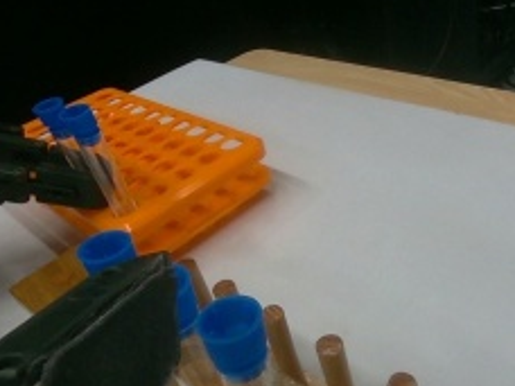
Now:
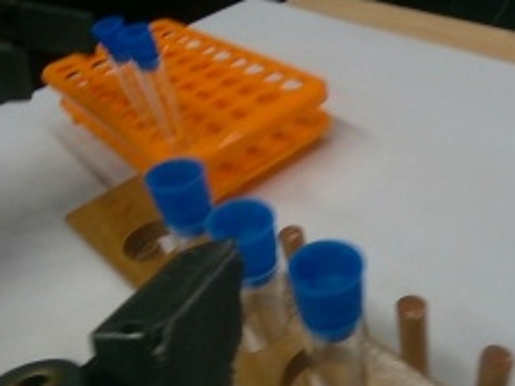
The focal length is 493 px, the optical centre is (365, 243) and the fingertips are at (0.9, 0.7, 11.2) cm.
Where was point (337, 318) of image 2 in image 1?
[243, 361]
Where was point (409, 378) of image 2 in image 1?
out of view
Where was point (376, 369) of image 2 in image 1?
out of view
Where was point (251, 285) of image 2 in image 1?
[176, 339]
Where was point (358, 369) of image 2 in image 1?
out of view
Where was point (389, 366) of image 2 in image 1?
out of view
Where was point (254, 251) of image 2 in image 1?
[180, 305]
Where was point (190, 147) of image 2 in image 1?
[135, 210]
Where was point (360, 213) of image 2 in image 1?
[300, 260]
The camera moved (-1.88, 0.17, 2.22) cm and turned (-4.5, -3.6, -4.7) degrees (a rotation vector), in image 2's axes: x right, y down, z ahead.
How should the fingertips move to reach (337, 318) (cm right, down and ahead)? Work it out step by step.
In image 1: (243, 361)
Lens distortion: small
With the camera's turn undone = (243, 361) rotated by (4.5, 3.6, 4.7) degrees = (270, 311)
Parallax in x = 270 - 337 = -67 px
Pixels from centre = 270 - 365 = -95 px
Depth = (focal length * move right - pixels from centre * move ahead) / parallax = (493 * (-1.88) - (-95) * 2.22) / (-67) = (-926.84 - (-210.9)) / (-67) = -715.94 / (-67) = 10.7 cm
Right of the camera = (x - centre x) * depth / focal length = (337 - 365) * 10.7 / 493 = -0.6 cm
Down from the camera = (y - centre y) * depth / focal length = (318 - 243) * 10.7 / 493 = 1.6 cm
Offset = (right, down, depth) - fingertips = (-0.6, 1.6, 10.7) - (0.9, 0.7, 11.2) = (-1.5, 0.9, -0.5) cm
Between the fingers? yes
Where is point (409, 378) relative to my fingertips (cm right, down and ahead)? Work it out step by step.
In image 1: out of view, so can't triangulate
Depth by eye ≈ 12.8 cm
Right of the camera = (x - centre x) * depth / focal length = (409 - 365) * 12.8 / 493 = 1.1 cm
Down from the camera = (y - centre y) * depth / focal length = (378 - 243) * 12.8 / 493 = 3.5 cm
Offset = (right, down, depth) - fingertips = (1.1, 3.5, 12.8) - (0.9, 0.7, 11.2) = (0.2, 2.8, 1.6) cm
Between the fingers? no
